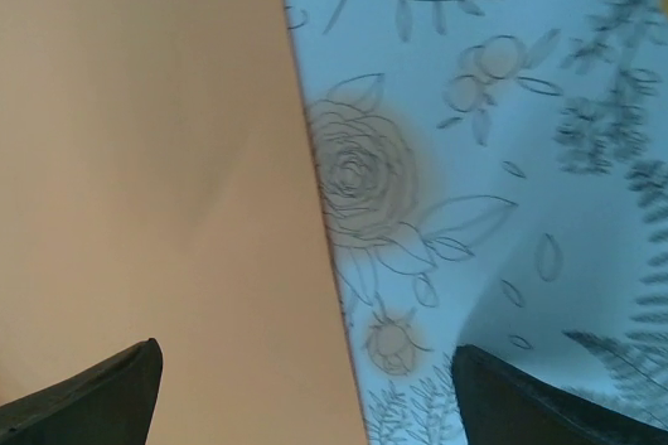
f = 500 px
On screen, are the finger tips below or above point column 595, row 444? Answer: above
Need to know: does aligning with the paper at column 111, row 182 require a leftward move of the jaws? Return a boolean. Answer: true
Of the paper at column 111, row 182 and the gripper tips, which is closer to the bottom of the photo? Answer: the gripper tips
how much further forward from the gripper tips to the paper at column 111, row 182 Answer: approximately 6.8 centimeters
